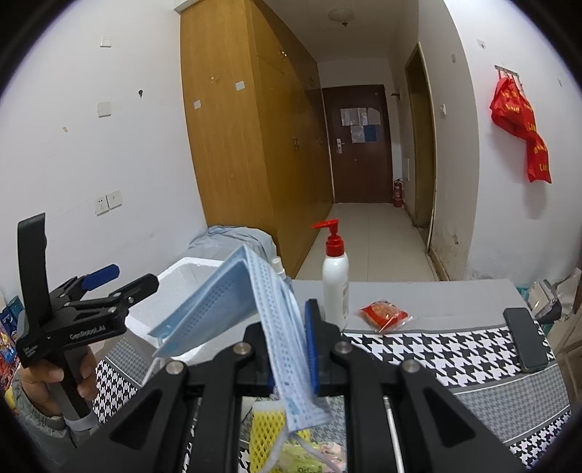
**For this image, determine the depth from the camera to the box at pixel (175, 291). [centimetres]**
32.3

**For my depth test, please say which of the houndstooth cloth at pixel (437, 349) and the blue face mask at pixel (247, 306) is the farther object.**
houndstooth cloth

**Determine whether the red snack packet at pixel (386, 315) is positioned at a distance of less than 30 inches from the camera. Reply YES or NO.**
YES

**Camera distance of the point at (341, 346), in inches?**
3.0

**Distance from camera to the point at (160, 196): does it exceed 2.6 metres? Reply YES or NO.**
NO

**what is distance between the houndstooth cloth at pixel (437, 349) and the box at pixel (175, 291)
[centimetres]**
44.2

